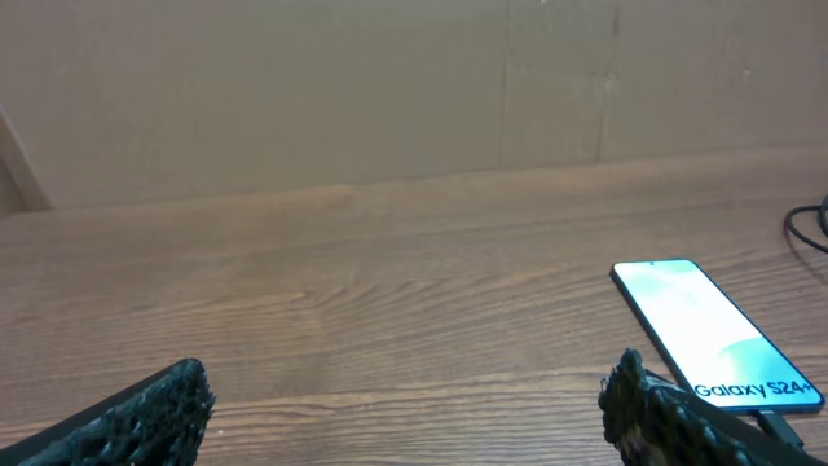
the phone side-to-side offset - right 215mm
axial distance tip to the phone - 146mm
